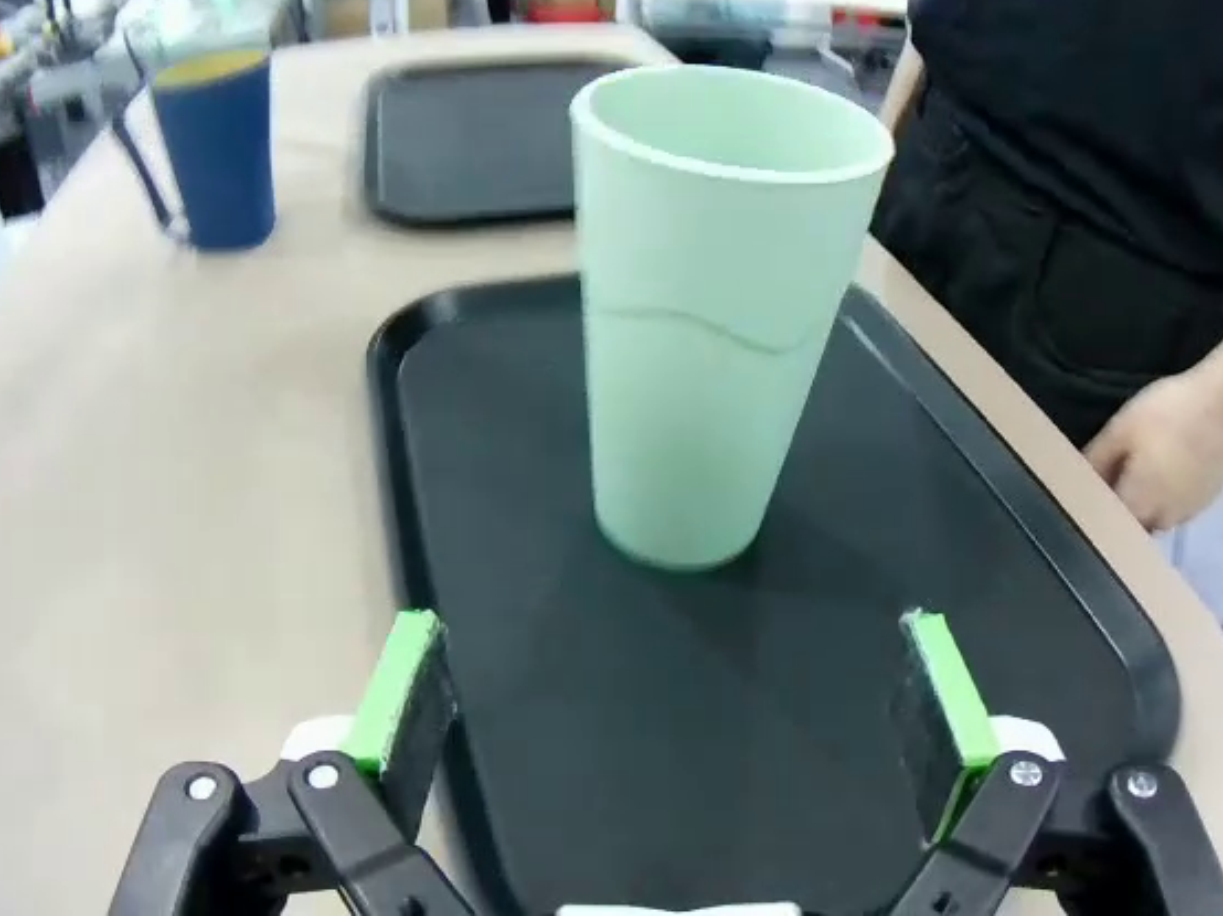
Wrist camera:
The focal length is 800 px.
the tumbler at <722, 310> breadth (centimetres):
7.7
camera-to-blue cup at <215, 142> distance (centimetres):
38.3
the tumbler at <722, 310> distance from viewpoint (centimetres):
21.3
